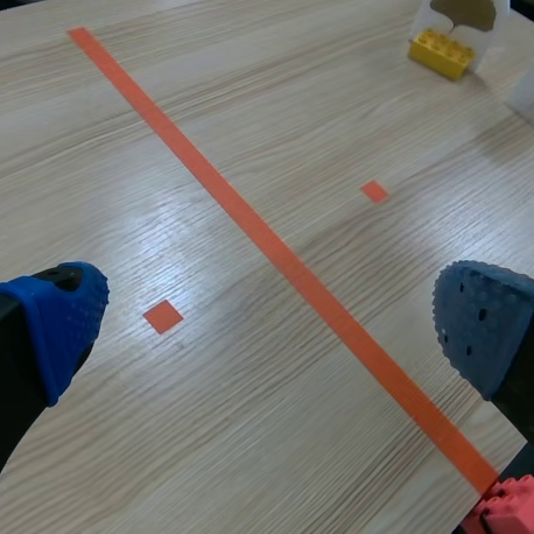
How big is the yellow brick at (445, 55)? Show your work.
Actual span ≈ 6.5 cm
Edge pixels: (414, 39), (467, 67)
Span in the image = √((467 - 414)² + (67 - 39)²) = 60 px
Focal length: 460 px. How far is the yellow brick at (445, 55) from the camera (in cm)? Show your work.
Depth = focal length · actual span / span in the image = 460 · 6.5 / 60 = 49.8 cm
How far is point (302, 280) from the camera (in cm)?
34.1
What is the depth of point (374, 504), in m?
0.27
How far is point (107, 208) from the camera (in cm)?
35.5
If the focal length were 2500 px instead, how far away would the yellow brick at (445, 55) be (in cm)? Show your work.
Depth = focal length · actual span / span in the image = 2500 · 6.5 / 60 = 270.8 cm
